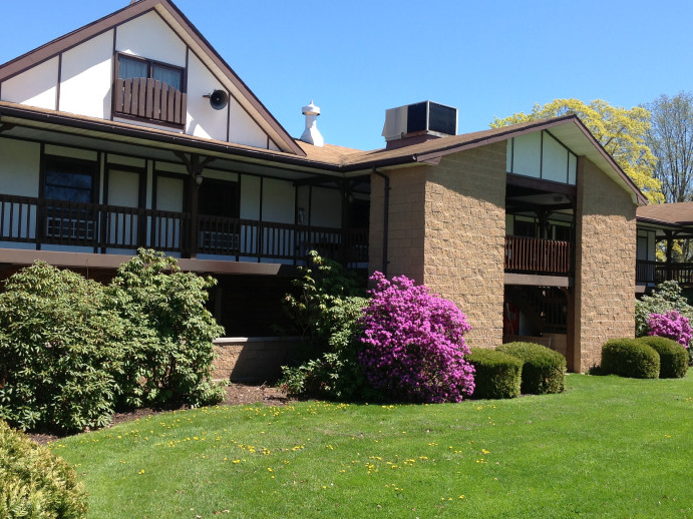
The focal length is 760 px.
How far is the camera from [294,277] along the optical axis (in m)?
18.8

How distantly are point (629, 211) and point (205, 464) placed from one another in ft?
57.0

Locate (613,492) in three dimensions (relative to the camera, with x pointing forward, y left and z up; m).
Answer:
(9.10, -3.22, -2.82)

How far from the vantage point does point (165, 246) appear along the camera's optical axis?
17.0 meters

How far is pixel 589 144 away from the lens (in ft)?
68.2

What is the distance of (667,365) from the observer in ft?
68.6

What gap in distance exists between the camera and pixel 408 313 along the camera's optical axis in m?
15.6

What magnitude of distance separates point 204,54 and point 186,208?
12.7ft

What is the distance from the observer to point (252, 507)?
818cm

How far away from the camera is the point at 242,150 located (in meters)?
17.0

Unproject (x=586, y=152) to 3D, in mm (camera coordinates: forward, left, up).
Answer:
(21334, -6787, 3024)

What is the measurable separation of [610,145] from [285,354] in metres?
29.0

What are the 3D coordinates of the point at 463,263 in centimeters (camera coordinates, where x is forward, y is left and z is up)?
(1821, -283, -8)

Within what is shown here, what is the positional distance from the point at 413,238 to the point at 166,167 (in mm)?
6366

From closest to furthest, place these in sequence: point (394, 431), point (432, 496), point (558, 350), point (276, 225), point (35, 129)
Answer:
point (432, 496), point (394, 431), point (35, 129), point (276, 225), point (558, 350)

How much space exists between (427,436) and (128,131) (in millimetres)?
8708

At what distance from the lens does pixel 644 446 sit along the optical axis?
11425 mm

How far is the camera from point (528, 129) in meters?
19.5

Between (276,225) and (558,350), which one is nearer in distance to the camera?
(276,225)

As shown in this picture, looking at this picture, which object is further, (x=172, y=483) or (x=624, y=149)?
(x=624, y=149)

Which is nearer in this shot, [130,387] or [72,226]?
[130,387]

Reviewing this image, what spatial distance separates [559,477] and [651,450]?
2394 mm

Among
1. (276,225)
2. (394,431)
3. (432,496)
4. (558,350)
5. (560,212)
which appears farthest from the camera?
(560,212)
